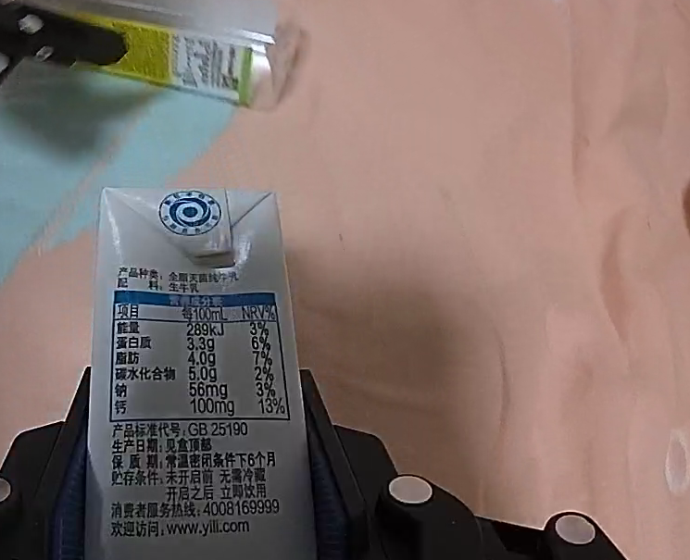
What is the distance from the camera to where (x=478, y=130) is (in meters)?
0.276

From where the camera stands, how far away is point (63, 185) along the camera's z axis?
21.1cm

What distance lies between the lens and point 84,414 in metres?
0.090

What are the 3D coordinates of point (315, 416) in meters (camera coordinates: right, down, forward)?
(-0.005, 0.025, 0.101)

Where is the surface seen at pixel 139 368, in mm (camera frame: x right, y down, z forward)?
(-35, 16, 94)

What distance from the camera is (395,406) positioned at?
0.194m

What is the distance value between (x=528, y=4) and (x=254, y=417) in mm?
266

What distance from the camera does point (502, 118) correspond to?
0.277 meters

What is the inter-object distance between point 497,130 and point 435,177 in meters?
0.048

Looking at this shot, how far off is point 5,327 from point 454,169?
0.675 ft

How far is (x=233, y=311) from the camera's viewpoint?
0.346ft

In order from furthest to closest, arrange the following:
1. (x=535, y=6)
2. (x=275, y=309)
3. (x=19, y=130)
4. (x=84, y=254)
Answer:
(x=535, y=6) → (x=19, y=130) → (x=84, y=254) → (x=275, y=309)

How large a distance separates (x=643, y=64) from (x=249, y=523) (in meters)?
0.300

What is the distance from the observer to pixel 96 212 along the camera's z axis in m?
0.208

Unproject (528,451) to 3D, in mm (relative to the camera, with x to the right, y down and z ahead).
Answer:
(69, 61, 195)

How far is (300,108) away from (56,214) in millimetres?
126

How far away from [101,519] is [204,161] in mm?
182

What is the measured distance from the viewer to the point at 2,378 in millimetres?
162

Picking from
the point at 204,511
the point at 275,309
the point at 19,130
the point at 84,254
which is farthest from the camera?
the point at 19,130

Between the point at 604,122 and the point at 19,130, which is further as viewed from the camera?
the point at 604,122

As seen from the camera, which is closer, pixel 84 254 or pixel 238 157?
pixel 84 254

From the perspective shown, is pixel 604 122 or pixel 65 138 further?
pixel 604 122

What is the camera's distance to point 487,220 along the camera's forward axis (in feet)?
0.832
